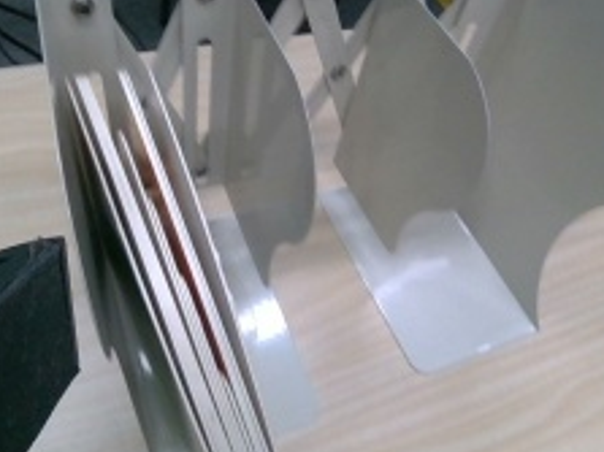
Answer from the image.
The distance from the camera to pixel column 529, row 309 is 34.8 cm.
The Euclidean distance from the book @ column 171, row 342 to pixel column 586, row 380 measures 26.3 cm.
Out of the book @ column 171, row 342 and pixel column 185, row 23, closest to the camera is the book @ column 171, row 342.
Measured from the camera, pixel column 155, row 234 is 18.8 cm away.
As the crow flies, pixel column 220, row 447 to pixel column 185, row 23 is 18.2 cm.
